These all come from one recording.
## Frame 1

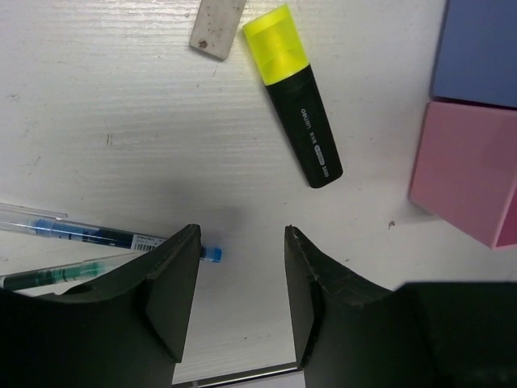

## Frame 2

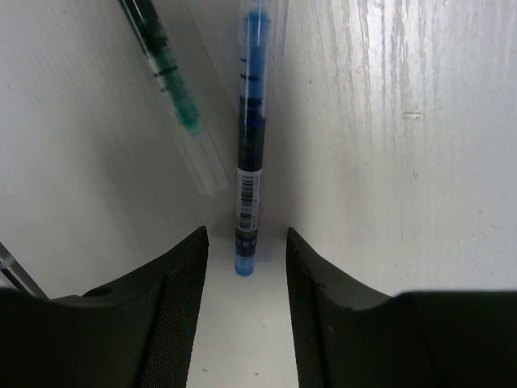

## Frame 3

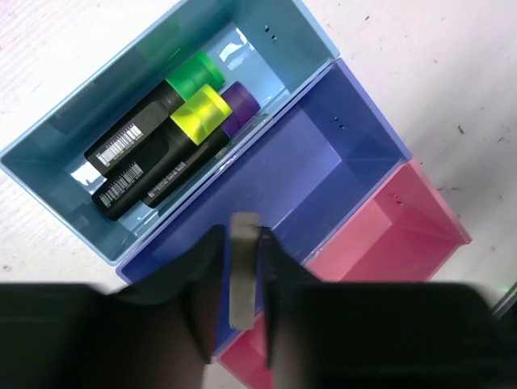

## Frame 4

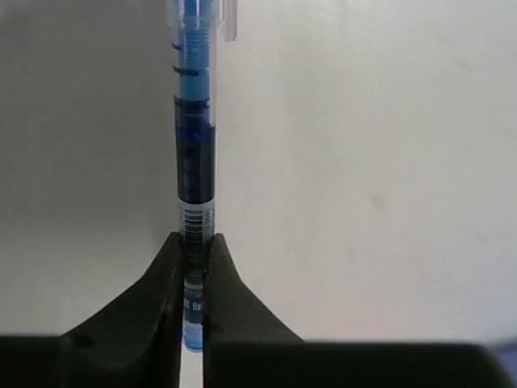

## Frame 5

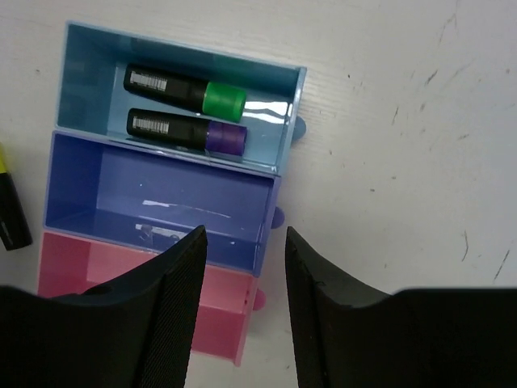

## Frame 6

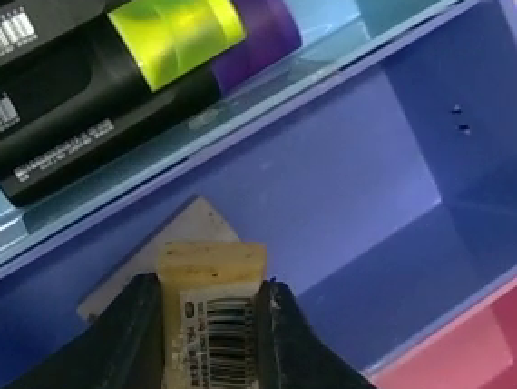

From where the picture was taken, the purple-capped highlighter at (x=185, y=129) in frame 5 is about 26.9 centimetres away.
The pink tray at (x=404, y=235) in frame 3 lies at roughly 25.8 centimetres from the camera.
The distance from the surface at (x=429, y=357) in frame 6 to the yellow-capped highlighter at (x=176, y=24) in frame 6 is 15.7 centimetres.
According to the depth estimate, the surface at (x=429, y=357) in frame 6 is 27.1 centimetres from the camera.
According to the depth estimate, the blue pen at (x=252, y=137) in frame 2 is 11.7 centimetres from the camera.
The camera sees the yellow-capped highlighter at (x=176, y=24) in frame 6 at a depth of 20.1 centimetres.
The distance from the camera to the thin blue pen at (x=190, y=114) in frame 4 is 11.8 centimetres.
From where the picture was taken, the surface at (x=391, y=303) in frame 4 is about 21.5 centimetres away.
